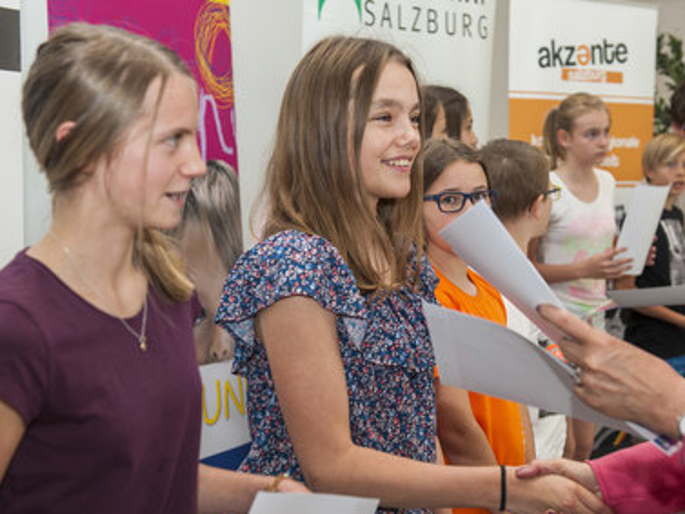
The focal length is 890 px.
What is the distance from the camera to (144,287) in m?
1.28

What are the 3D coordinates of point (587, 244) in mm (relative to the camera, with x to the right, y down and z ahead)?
(1122, -58, 4001)

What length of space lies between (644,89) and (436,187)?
340cm

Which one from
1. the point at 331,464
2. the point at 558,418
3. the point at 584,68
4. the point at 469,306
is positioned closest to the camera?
the point at 331,464

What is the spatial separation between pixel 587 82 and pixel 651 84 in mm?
552

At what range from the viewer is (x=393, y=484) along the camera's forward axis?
4.64ft

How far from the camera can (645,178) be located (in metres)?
4.65

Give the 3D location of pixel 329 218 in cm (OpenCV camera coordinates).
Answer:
(-2, -7, 155)

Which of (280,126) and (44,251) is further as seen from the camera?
(280,126)

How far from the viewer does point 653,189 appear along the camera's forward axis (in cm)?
370

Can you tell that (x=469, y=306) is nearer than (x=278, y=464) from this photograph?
No

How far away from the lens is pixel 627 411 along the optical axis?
3.62 ft

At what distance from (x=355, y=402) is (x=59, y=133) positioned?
0.64 meters

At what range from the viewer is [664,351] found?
4.10 meters

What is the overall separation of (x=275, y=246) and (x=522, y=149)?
5.13ft

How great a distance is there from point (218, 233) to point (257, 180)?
1.78 m

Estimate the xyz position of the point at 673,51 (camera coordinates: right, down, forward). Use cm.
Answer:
(268, -167, 705)

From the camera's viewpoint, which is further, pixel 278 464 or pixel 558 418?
pixel 558 418

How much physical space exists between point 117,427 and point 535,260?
123 inches

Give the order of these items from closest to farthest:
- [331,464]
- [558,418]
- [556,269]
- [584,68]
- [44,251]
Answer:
[44,251] → [331,464] → [558,418] → [556,269] → [584,68]

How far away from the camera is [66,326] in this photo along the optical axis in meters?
1.10

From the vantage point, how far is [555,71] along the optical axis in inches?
189

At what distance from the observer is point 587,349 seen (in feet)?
3.78
